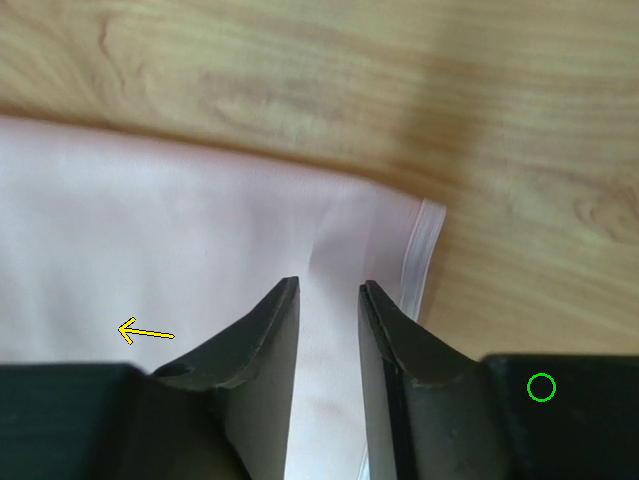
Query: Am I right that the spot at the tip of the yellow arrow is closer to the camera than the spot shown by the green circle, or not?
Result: no
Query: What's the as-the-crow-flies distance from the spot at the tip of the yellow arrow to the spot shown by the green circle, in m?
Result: ~0.209 meters
